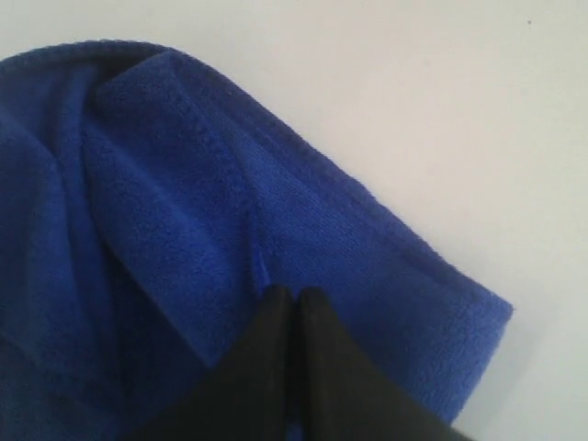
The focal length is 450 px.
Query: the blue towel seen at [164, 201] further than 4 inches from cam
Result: Yep.
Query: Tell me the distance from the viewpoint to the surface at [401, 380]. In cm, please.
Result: That's 13.0 centimetres.
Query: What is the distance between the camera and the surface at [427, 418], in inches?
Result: Somewhere near 2.5 inches.
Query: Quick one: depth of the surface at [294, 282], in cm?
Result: It's roughly 14.2 centimetres from the lens.
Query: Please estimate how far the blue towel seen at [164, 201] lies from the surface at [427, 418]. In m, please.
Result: I'd say 0.109 metres.
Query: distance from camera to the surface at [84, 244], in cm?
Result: It's 15.0 centimetres away.
